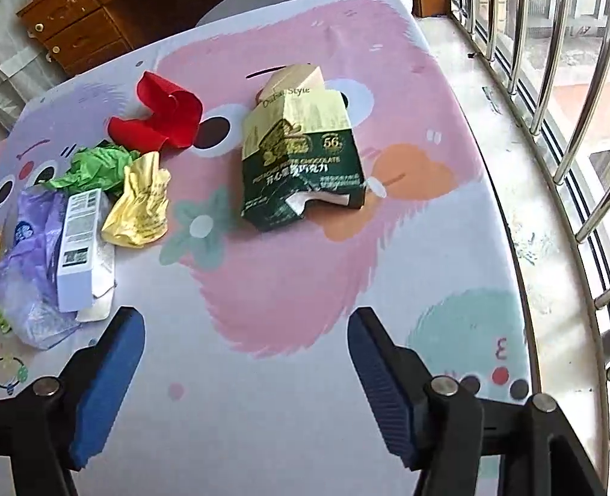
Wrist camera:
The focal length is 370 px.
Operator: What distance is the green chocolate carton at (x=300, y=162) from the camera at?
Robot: Approximately 25.0 cm.
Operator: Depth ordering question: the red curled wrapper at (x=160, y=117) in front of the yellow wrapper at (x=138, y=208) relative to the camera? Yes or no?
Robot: no
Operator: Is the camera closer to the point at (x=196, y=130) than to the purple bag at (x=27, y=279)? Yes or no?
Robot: no
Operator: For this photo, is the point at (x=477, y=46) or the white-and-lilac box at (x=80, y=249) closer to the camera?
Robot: That's the white-and-lilac box at (x=80, y=249).
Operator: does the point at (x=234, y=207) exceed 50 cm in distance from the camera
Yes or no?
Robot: no
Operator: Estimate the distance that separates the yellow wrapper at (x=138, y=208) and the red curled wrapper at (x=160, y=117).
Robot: I'd say 11.7 cm.
